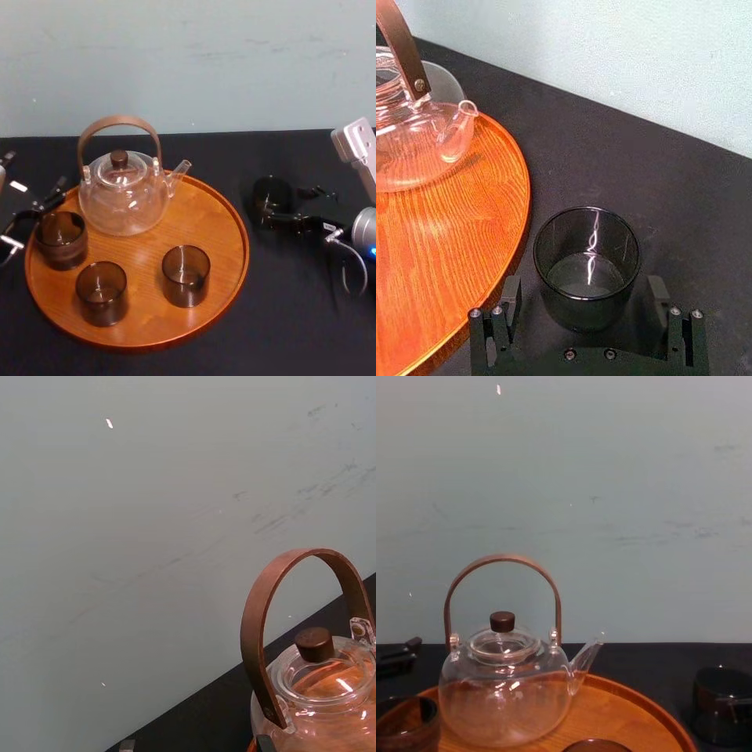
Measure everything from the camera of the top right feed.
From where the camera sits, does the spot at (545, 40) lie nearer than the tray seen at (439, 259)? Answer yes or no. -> no
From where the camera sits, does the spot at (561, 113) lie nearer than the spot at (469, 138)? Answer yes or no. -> no
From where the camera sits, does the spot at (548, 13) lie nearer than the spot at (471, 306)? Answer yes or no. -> no
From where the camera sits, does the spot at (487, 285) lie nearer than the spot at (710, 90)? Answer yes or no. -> yes
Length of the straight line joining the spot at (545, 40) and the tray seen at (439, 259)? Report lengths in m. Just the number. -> 0.289
